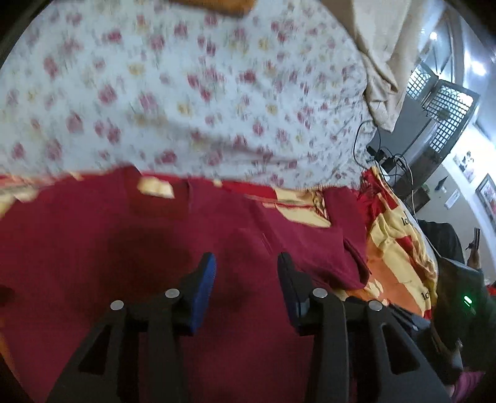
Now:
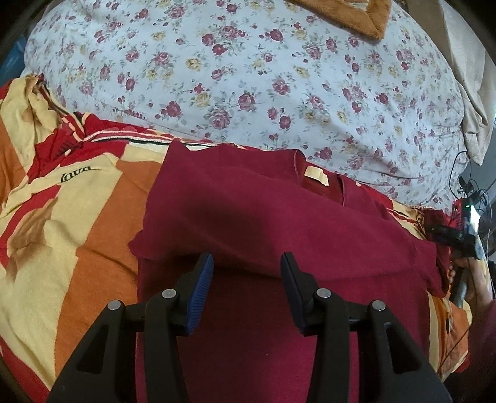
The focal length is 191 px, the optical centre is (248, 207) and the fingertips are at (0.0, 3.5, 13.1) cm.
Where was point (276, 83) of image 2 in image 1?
[102, 92]
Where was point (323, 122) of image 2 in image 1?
[157, 122]
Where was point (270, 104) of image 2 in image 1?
[96, 118]
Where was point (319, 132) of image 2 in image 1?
[155, 135]
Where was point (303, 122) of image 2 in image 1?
[135, 128]
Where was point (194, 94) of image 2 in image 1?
[32, 129]
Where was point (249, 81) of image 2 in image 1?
[76, 99]
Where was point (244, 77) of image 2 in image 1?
[71, 96]
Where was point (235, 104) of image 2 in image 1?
[64, 130]
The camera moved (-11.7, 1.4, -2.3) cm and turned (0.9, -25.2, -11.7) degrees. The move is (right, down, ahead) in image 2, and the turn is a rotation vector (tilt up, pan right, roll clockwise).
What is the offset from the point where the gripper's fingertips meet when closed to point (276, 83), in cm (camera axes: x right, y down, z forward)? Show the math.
In image 1: (102, 92)
Lens distortion: too large to triangulate
Depth ≈ 25.0 cm
Right of the camera ≈ 4.3 cm
Down from the camera ≈ -19.3 cm
Offset = (right, down, depth) − fingertips = (4.3, -19.3, 25.0) − (0.0, 3.5, 13.1) = (4.3, -22.8, 11.9) cm
If I closed now, would that point be between the fingertips? no
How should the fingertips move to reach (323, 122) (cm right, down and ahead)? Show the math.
In image 1: (157, 122)
Lens distortion: too large to triangulate
Depth ≈ 27.5 cm
Right of the camera ≈ 12.5 cm
Down from the camera ≈ -13.9 cm
Offset = (right, down, depth) − fingertips = (12.5, -13.9, 27.5) − (0.0, 3.5, 13.1) = (12.5, -17.4, 14.4) cm
If I closed now, would that point be between the fingertips? no
